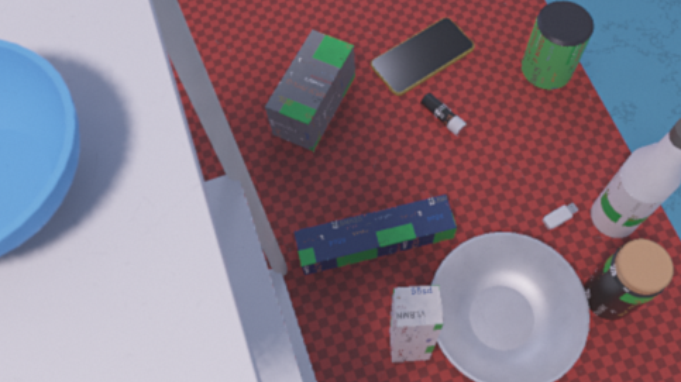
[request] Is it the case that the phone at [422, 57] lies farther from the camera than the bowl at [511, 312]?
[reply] yes
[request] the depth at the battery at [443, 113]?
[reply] approx. 34.9 inches
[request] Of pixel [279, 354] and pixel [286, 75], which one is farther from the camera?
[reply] pixel [286, 75]
